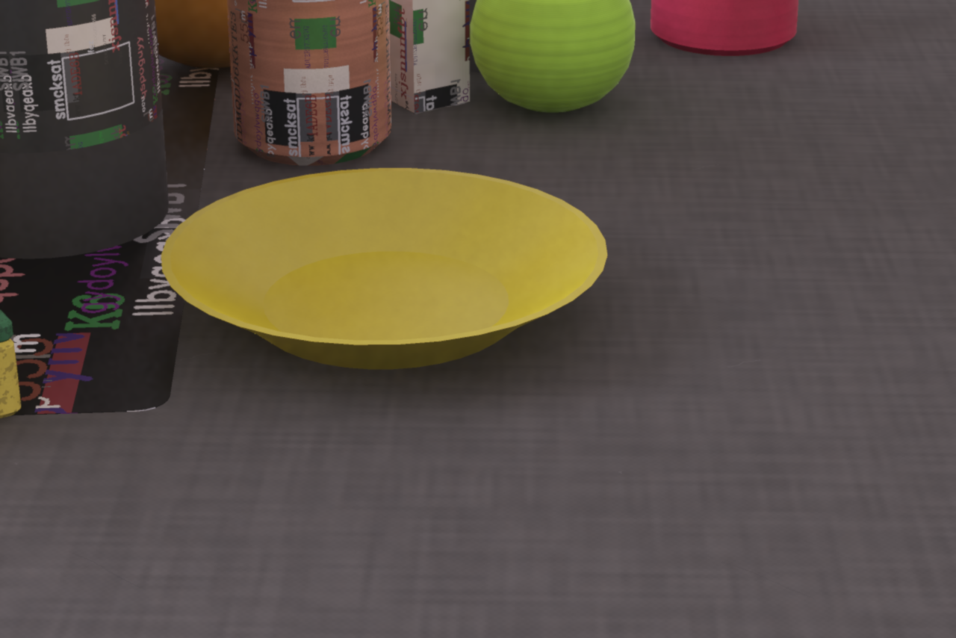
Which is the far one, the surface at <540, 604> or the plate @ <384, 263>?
The plate @ <384, 263>.

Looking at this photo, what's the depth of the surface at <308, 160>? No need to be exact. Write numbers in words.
Eighty centimetres.

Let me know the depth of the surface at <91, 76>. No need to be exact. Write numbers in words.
Seventy centimetres.

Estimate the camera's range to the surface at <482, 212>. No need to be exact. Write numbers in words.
Seventy-two centimetres.

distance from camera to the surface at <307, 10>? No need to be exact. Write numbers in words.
Seventy-seven centimetres.

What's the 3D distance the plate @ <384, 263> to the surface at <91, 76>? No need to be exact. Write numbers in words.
Twelve centimetres.

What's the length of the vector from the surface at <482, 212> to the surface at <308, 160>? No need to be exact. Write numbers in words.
Eleven centimetres.

